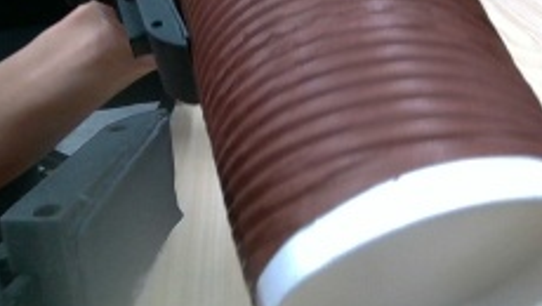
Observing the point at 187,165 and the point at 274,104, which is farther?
the point at 187,165

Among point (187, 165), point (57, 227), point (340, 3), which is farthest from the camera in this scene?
point (187, 165)

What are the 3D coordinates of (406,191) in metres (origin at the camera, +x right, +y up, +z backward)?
(0.020, -0.006, -0.075)

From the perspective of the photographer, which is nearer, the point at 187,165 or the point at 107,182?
the point at 107,182

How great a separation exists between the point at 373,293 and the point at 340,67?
0.127ft

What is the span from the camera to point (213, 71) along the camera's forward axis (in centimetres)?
10.5

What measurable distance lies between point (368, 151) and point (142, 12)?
8.0 cm

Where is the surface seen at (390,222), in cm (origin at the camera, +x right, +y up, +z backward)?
(1.7, -1.0, -7.5)

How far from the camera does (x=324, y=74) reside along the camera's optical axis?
0.086 m

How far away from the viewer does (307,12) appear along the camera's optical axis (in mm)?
91

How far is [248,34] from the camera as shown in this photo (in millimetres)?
97

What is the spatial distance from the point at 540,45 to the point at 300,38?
30.9 cm

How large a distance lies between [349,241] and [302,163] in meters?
0.015

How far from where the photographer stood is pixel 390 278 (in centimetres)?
8.5

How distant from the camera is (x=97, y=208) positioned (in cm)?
7.4

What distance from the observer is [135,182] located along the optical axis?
8.5 centimetres

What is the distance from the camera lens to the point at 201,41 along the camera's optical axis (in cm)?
11.1

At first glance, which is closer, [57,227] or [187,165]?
[57,227]

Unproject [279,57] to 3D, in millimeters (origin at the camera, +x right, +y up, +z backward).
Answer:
(2, 17, -91)

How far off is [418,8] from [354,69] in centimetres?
1.8

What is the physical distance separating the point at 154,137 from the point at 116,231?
1.9cm

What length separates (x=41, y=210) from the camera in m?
0.071

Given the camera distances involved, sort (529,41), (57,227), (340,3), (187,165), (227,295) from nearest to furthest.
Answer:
(57,227) → (340,3) → (227,295) → (187,165) → (529,41)
